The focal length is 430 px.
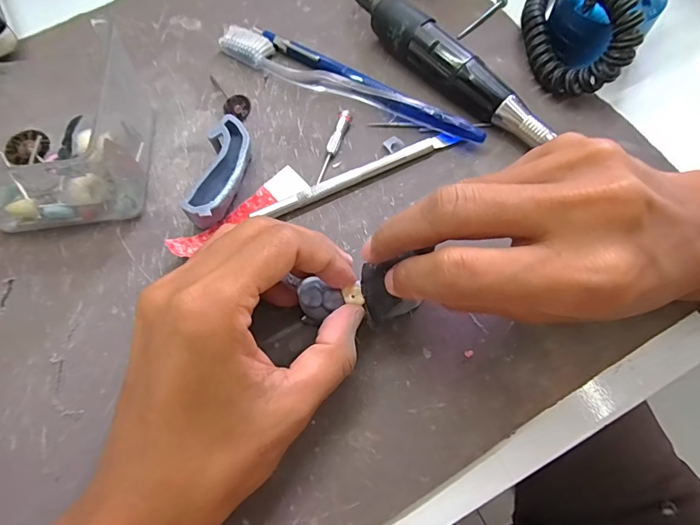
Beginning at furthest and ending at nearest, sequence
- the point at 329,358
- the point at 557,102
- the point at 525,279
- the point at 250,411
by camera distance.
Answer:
the point at 557,102 → the point at 329,358 → the point at 250,411 → the point at 525,279

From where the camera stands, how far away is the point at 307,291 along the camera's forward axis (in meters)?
0.200

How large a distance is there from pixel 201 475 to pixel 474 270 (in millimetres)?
116

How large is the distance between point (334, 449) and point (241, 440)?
0.186ft

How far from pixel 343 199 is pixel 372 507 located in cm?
15.5

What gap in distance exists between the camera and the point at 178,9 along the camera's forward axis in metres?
0.313

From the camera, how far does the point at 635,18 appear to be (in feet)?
0.737

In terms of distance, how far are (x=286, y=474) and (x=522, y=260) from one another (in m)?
0.138

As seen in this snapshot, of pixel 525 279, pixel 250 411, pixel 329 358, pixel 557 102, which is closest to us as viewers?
pixel 525 279

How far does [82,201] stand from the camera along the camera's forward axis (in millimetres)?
232

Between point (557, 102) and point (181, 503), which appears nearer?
point (181, 503)

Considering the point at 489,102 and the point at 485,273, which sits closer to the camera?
the point at 485,273

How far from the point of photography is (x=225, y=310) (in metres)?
0.145

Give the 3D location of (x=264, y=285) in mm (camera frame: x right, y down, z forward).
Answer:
(-32, 9, 159)

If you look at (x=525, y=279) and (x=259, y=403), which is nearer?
(x=525, y=279)

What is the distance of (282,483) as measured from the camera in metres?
0.188

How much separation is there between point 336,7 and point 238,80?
0.093m

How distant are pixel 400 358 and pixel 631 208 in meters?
0.118

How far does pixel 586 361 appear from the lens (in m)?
0.205

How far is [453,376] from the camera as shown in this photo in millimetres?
204

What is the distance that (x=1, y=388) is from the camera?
0.680 ft

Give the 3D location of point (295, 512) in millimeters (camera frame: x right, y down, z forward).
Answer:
(-24, 108, 183)

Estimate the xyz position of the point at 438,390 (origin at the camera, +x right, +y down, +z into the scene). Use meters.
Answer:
(0.042, 0.061, 0.202)
